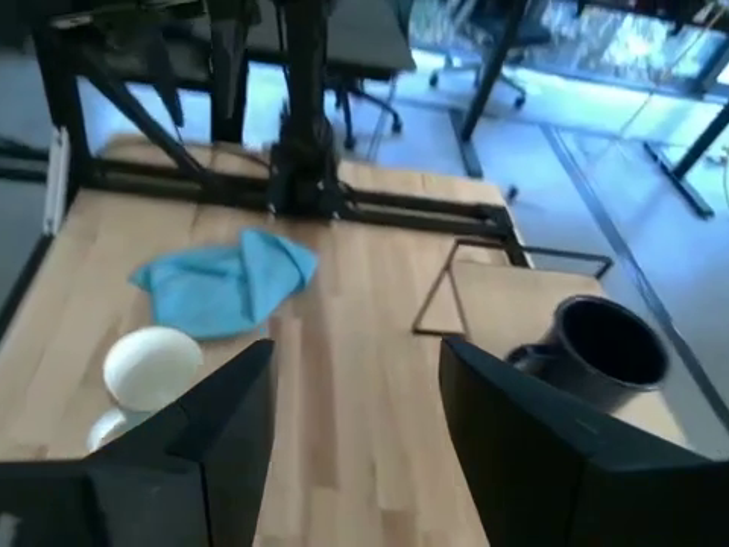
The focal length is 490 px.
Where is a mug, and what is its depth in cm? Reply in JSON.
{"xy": [154, 357], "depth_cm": 50.7}
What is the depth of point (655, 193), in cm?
303.5
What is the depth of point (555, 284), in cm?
60.8
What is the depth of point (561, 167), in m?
3.049
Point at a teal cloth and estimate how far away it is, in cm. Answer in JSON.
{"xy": [219, 287], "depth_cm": 68.2}
